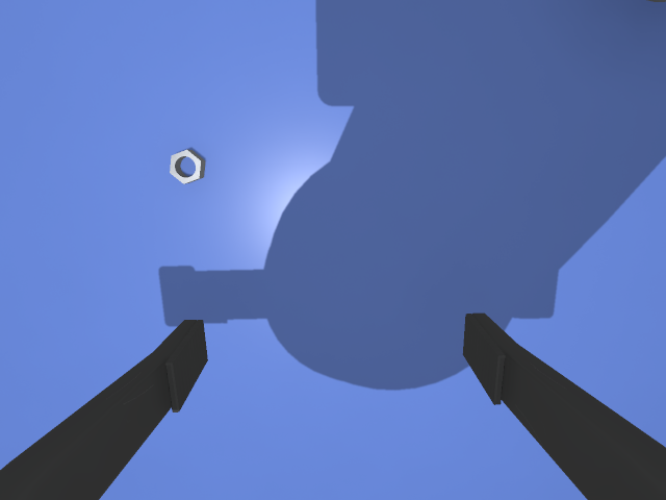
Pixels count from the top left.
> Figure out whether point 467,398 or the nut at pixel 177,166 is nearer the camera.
nut at pixel 177,166
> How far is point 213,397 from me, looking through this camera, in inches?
8.1
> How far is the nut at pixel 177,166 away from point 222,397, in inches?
4.6
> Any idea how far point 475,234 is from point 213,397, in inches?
6.0
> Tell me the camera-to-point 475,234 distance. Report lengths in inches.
7.4
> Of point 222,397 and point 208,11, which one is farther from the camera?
point 222,397
